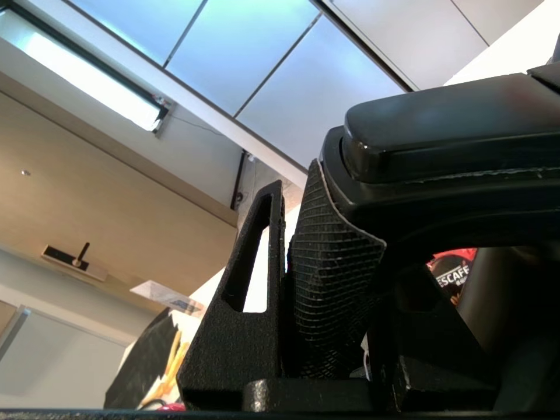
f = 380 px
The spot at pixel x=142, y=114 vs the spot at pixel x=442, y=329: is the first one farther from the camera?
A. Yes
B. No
A. Yes
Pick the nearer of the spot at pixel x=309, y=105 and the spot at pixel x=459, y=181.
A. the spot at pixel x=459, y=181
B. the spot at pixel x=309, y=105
A. the spot at pixel x=459, y=181
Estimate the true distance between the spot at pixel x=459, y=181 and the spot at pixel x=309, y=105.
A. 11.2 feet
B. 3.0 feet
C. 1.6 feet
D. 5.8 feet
D. 5.8 feet
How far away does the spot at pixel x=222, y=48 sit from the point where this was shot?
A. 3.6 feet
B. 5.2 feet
B. 5.2 feet
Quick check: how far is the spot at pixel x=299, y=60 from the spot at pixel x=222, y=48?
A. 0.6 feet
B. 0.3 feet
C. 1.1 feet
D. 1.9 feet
C. 1.1 feet
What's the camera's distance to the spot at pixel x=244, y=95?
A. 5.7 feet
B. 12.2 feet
A. 5.7 feet
